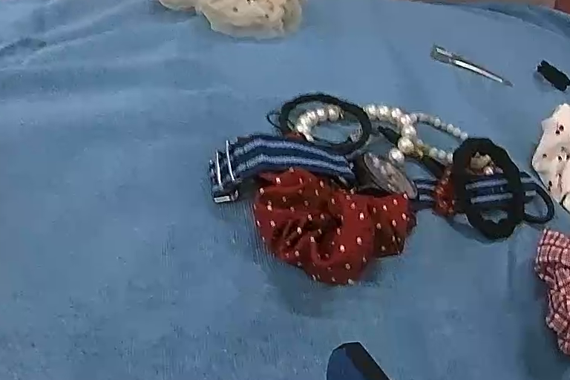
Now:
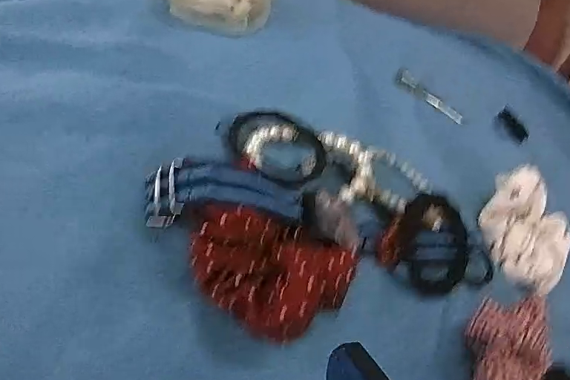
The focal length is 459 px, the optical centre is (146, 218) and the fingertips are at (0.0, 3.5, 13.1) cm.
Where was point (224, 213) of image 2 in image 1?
[278, 175]
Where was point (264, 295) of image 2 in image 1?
[325, 243]
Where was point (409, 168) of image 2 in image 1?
[454, 126]
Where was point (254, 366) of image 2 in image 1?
[325, 312]
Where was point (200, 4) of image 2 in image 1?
[237, 18]
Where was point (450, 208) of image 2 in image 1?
[498, 153]
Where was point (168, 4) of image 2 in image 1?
[209, 22]
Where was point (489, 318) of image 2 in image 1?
[552, 246]
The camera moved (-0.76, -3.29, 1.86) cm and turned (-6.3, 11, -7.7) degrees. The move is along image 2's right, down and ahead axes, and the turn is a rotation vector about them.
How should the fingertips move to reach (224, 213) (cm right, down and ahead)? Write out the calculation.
Match in image 1: (278, 175)
Lens distortion: small
Without the rotation = (278, 175) rotated by (6.3, -11, 7.7) degrees = (196, 138)
Parallax in y = 138 - 213 = -75 px
Pixels from centre = 138 - 218 = -80 px
Depth = (focal length * move down - pixels from centre * move ahead) / parallax = (459 * (-3.29) - (-80) * 1.86) / (-75) = (-1510.11 - (-148.8)) / (-75) = -1361.31 / (-75) = 18.2 cm
Right of the camera = (x - centre x) * depth / focal length = (224 - 146) * 18.2 / 459 = 3.1 cm
Down from the camera = (y - centre y) * depth / focal length = (213 - 218) * 18.2 / 459 = -0.2 cm
Offset = (right, down, depth) - fingertips = (3.1, -0.2, 18.2) - (0.0, 3.5, 13.1) = (3.1, -3.7, 5.1) cm
Is that point where the fingertips would close? no
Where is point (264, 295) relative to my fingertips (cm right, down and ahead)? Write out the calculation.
Match in image 1: (325, 243)
Lens distortion: small
Without the rotation = (325, 243) rotated by (6.3, -11, 7.7) degrees = (228, 209)
Parallax in y = 209 - 295 = -86 px
Pixels from centre = 209 - 218 = -9 px
Depth = (focal length * move down - pixels from centre * move ahead) / parallax = (459 * (-3.29) - (-9) * 1.86) / (-86) = (-1510.11 - (-16.74)) / (-86) = -1493.37 / (-86) = 17.4 cm
Right of the camera ~ 4.6 cm
Down from the camera ~ 3.0 cm
Offset = (right, down, depth) - fingertips = (4.6, 3.0, 17.4) - (0.0, 3.5, 13.1) = (4.6, -0.5, 4.3) cm
Is that point where the fingertips would close? no
